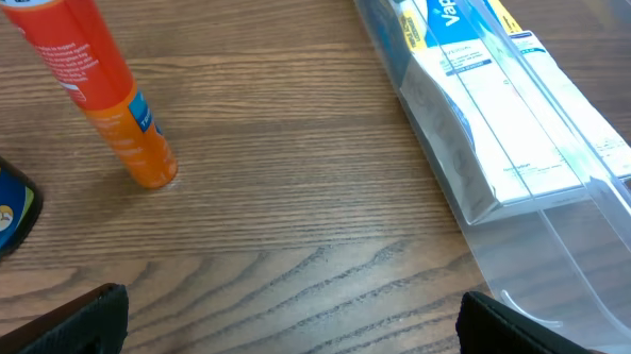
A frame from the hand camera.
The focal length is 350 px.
<question>Robot, how far forward along the tool axis is the orange bottle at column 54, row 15 from your fingertips, in centimetres?</question>
<answer>6.1 cm</answer>
<question>Is the container at column 528, row 152 to the gripper's left or to its right?</question>
<answer>right</answer>
<question>Right or left: which way to slide the gripper toward the orange bottle?</question>
<answer>left</answer>
<question>In the camera's picture, would you move the gripper up or down to point at the orange bottle?</question>
<answer>up</answer>
<question>Looking at this photo, what's the depth of the container at column 528, row 152, in centimetres?</question>
<answer>17.4 cm</answer>
<question>In the wrist camera, up or down from the end effector centerline, how far is the container at column 528, row 152, in centimetres?</question>
<answer>up: 0.9 cm</answer>
